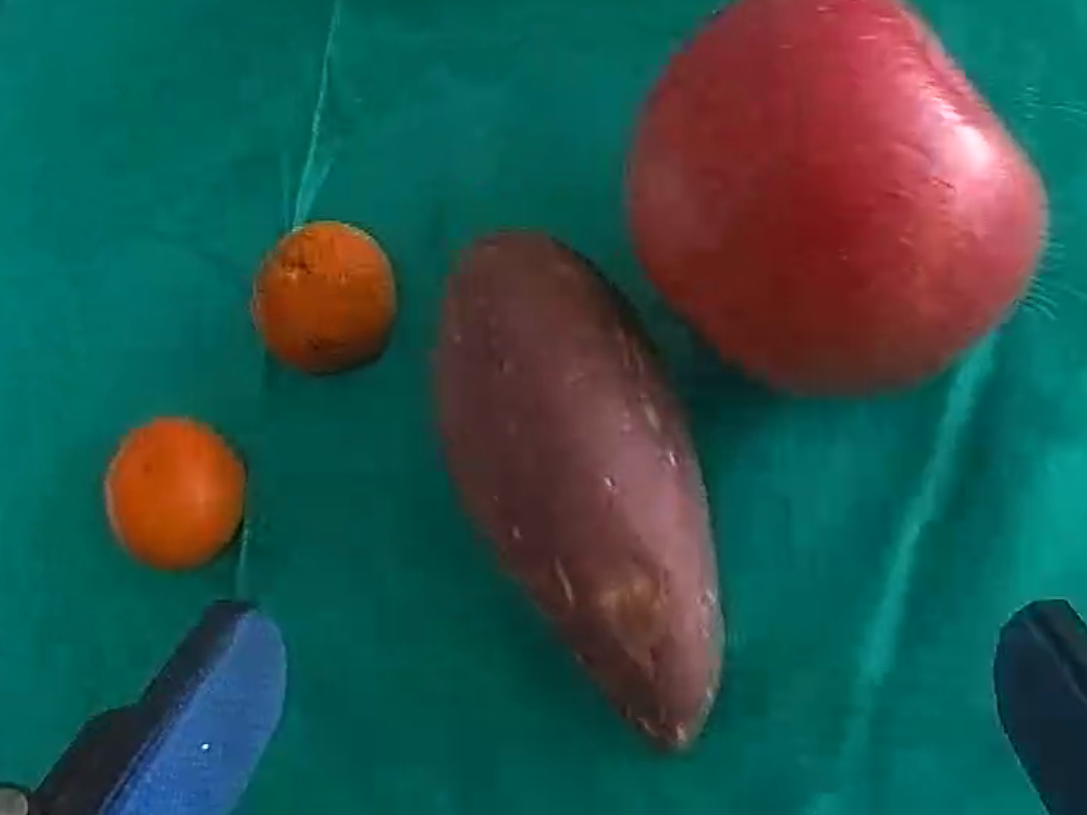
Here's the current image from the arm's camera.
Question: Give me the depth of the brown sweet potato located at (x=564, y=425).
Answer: Approx. 5.6 inches.

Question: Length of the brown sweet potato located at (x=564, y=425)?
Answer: Approx. 3.4 inches.

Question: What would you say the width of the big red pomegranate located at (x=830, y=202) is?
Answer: Approx. 2.2 inches.

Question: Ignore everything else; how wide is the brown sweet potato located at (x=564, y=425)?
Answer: Approx. 1.4 inches.

